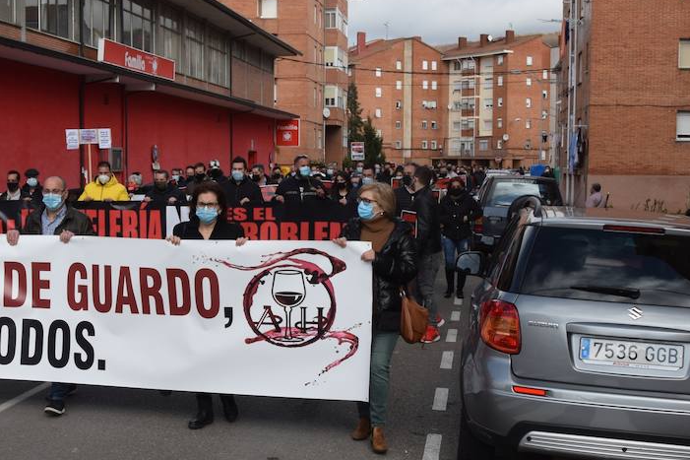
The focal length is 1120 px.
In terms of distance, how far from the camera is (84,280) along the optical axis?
27.9 ft

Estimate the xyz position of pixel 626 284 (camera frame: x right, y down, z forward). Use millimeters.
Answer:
(1583, 311, 6468)

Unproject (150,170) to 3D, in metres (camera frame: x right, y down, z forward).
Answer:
(-6.89, -2.09, 39.22)

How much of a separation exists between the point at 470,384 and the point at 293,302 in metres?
1.86

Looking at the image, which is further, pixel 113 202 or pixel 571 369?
pixel 113 202

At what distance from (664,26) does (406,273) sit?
35.2 m

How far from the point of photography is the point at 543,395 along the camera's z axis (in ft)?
20.7

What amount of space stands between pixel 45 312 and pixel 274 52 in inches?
2034

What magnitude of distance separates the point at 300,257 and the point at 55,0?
2530 cm

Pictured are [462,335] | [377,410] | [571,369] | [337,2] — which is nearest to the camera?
[571,369]

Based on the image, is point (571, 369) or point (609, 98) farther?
point (609, 98)

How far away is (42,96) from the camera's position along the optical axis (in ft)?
95.7

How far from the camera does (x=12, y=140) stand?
27.3m

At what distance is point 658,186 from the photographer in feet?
131

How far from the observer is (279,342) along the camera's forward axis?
8110 mm

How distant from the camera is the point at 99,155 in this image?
34023 millimetres

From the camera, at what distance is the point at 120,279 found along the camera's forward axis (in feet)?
27.7

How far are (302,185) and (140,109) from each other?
14.1m

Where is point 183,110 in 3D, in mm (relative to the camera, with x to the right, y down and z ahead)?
(-6290, -4627, 43412)

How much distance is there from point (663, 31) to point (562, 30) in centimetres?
1557

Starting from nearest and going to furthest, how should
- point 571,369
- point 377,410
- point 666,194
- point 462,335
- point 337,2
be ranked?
point 571,369 → point 377,410 → point 462,335 → point 666,194 → point 337,2

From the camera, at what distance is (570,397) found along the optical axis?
20.6ft

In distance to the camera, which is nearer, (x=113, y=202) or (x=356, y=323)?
(x=356, y=323)
